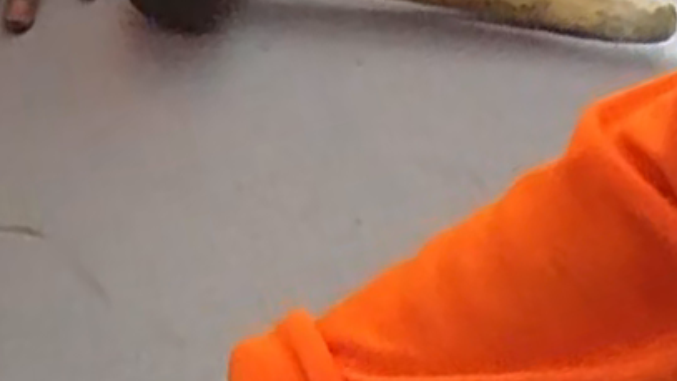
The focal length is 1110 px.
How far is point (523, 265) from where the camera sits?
0.338 meters

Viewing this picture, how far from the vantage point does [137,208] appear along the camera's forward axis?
54.0 cm

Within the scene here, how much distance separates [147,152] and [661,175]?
0.302 m

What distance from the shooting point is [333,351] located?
14.56 inches

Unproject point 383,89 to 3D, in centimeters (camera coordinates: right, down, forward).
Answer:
(2.4, -5.5, 59.6)

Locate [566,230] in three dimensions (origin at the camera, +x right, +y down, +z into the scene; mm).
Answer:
(68, 12, 335)

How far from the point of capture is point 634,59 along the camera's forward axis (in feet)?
2.043

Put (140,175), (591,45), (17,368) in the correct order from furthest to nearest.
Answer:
(591,45) > (140,175) > (17,368)

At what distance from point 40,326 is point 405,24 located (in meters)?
0.264

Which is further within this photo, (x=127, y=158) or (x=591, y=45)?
(x=591, y=45)

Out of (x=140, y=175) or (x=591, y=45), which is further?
(x=591, y=45)

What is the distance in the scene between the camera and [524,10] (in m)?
0.605

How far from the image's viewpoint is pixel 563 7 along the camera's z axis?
605 millimetres

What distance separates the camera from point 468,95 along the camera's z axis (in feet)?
1.955

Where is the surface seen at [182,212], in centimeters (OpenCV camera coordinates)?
(-7.7, 1.1, 54.3)

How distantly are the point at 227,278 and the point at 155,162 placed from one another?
0.080 metres

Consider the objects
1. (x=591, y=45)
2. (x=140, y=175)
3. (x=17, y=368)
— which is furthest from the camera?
(x=591, y=45)

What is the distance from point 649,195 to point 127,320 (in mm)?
256

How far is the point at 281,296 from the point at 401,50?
0.173 meters

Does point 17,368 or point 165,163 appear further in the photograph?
point 165,163

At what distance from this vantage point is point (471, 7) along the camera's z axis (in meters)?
0.614

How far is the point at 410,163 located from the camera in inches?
22.52

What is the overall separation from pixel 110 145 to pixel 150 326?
112 mm
